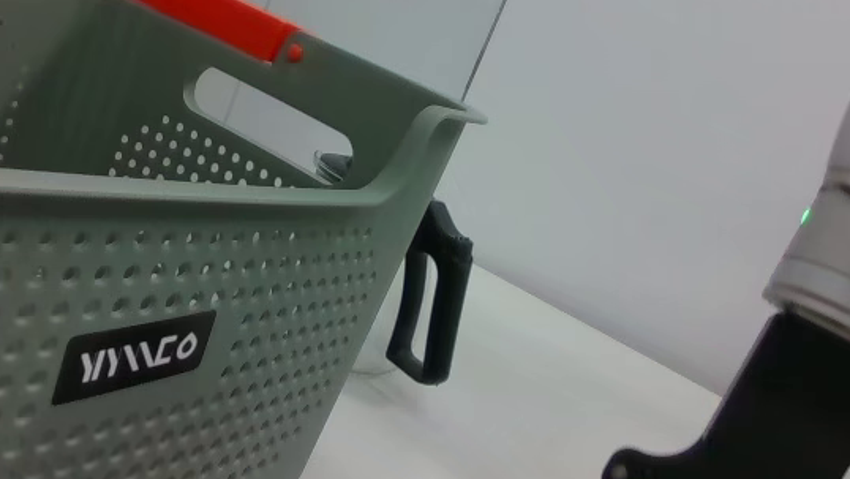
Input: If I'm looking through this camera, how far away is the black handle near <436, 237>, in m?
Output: I'd say 0.57 metres.
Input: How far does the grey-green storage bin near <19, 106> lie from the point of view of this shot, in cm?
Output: 52 centimetres or so.
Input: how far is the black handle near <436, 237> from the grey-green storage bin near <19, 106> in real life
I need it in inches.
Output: About 10 inches.
